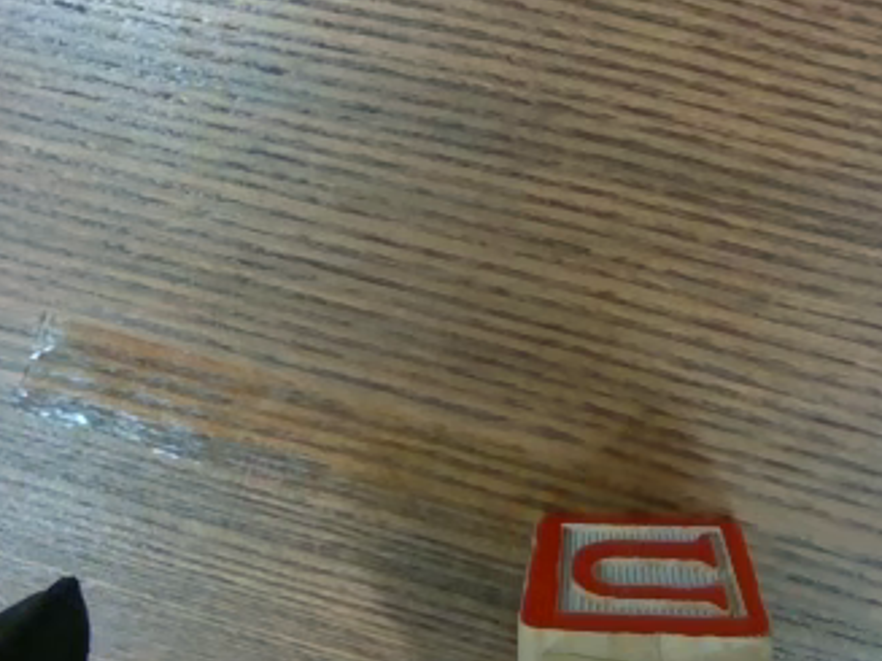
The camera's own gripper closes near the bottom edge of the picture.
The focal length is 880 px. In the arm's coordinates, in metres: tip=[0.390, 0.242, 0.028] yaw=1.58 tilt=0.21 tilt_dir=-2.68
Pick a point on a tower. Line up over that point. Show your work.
Tower: pixel (640, 581)
Spot straight below the gripper: (515, 488)
Error right in the image ~ 0.018 m
Error up in the image ~ -0.004 m
Image right, in the arm's axes = (cos(yaw), sin(yaw)) = (cos(1.58), sin(1.58)) = (-0.009, 1.000)
Image up, in the arm's axes = (-sin(yaw), cos(yaw)) = (-1.000, -0.009)
Move = error right * image right + error up * image up = 0.018 * (-0.009, 1.000) + (-0.004) * (-1.000, -0.009) = (0.004, 0.018) m
New position = tip + move = (0.390, 0.242) + (0.004, 0.018) = (0.394, 0.260) m
Length of the move = sqrt(0.004**2 + 0.018**2) = 0.018 m
Lined up already (within 0.02 m)? 0.018 < 0.02, so yes
